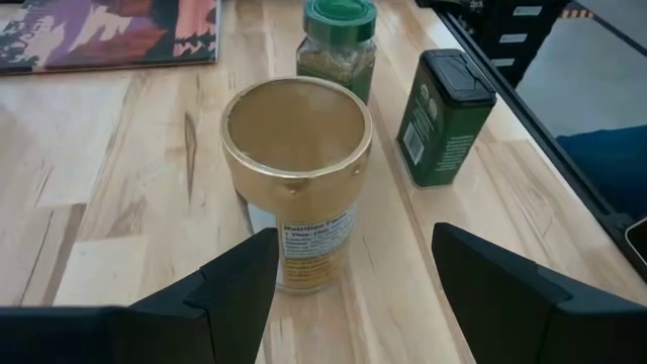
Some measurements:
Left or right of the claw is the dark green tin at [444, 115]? right
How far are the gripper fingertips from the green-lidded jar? 13.1 centimeters
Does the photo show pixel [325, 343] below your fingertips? yes
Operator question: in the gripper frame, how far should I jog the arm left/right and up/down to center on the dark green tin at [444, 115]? right 6.2 centimeters and up 2.7 centimeters
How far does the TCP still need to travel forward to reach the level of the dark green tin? 10.7 centimeters
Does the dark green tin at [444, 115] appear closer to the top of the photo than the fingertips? yes
